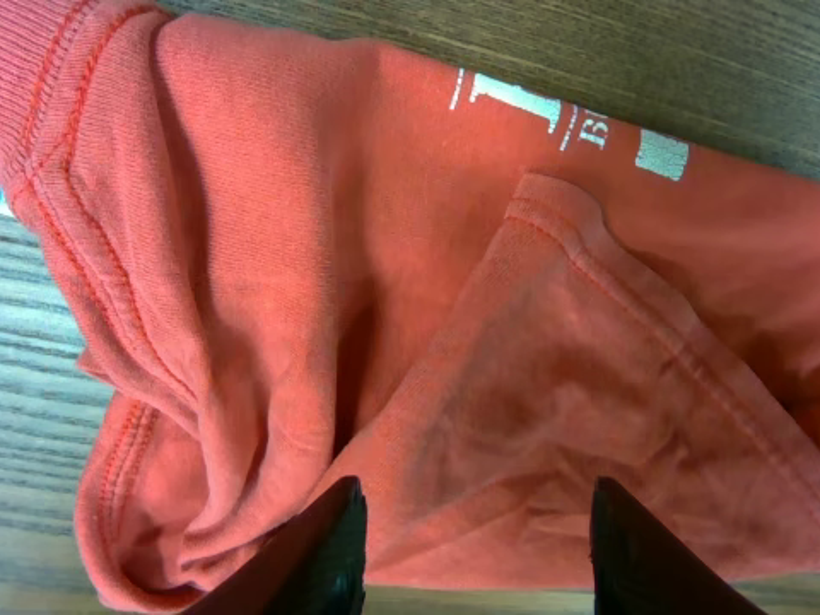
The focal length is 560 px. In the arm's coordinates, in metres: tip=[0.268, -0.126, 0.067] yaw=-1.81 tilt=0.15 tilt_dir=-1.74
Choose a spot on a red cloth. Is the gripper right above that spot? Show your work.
Red cloth: at (426, 284)
Where the gripper would land: (447, 345)
Offset right in the image ≈ -0.004 m
Offset up in the image ≈ 0.012 m
Image right, in the arm's axes = (cos(yaw), sin(yaw)) = (cos(-1.81), sin(-1.81)) = (-0.237, -0.972)
Image up, in the arm's axes = (-sin(yaw), cos(yaw)) = (0.972, -0.237)
Move = offset right × image right + offset up × image up = -0.004 × (-0.237, -0.972) + 0.012 × (0.972, -0.237) = (0.013, 0.001) m
Goal = tip + move = (0.268, -0.126) + (0.013, 0.001) = (0.281, -0.125) m
Length of the move = √(0.013² + 0.001²) = 0.013 m
Lined up (within 0.02 m)? 0.013 < 0.02, so yes
